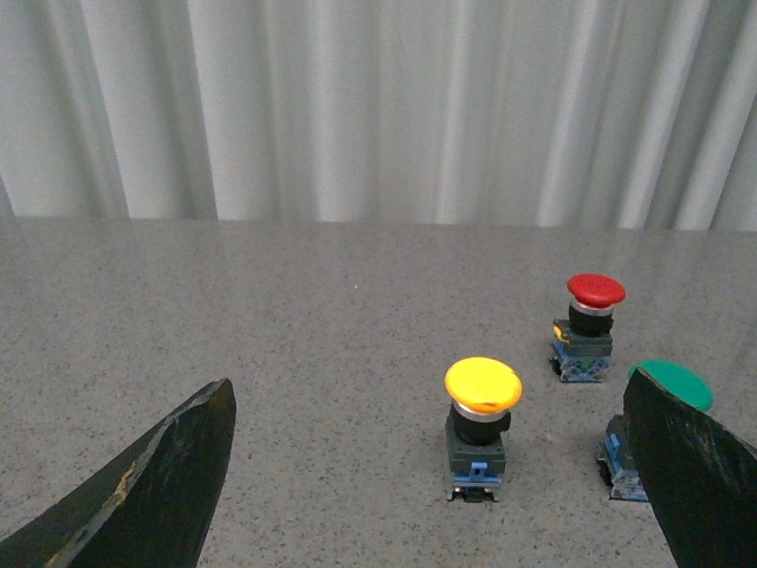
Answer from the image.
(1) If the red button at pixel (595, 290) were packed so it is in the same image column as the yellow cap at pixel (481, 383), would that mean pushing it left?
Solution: yes
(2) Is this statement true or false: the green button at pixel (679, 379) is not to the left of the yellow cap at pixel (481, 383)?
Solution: true
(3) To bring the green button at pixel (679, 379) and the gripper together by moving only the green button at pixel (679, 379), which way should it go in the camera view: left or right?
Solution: left
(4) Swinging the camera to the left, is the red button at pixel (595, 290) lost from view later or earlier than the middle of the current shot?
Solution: earlier
